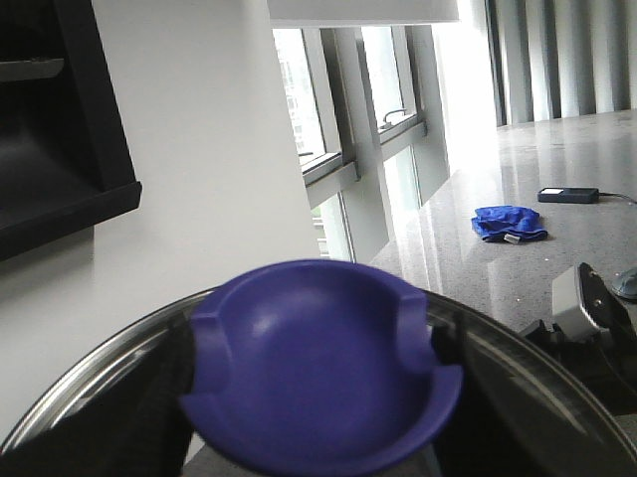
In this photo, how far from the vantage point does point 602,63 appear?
203.6 cm

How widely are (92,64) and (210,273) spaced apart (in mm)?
287

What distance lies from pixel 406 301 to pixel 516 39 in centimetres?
237.5

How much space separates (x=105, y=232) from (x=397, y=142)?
173.9 centimetres

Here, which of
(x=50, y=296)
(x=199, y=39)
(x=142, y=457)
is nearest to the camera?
(x=142, y=457)

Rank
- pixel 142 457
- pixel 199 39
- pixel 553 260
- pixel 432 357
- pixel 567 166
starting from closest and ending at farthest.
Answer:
pixel 142 457, pixel 432 357, pixel 199 39, pixel 553 260, pixel 567 166

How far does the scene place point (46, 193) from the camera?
0.37m

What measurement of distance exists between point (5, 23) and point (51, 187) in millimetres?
121

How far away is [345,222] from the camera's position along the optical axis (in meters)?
1.75

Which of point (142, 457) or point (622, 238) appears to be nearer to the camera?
point (142, 457)

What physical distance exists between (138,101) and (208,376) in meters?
0.47

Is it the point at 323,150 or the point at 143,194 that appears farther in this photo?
the point at 323,150

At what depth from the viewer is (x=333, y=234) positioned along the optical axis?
178.6 centimetres

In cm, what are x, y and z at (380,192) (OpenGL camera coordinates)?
(21.1, 8.4, -167.8)

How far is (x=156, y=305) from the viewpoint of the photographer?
1.706 feet

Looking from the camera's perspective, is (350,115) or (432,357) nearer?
(432,357)

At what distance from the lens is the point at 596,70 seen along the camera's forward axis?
80.75 inches

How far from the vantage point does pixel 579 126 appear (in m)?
1.92

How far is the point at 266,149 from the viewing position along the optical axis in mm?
690

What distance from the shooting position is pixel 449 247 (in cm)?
99.6

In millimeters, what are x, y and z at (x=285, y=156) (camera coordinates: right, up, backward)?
(-51, 90, -732)

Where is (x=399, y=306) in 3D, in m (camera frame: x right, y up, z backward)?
(0.017, -0.019, -0.103)

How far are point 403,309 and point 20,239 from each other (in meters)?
0.33
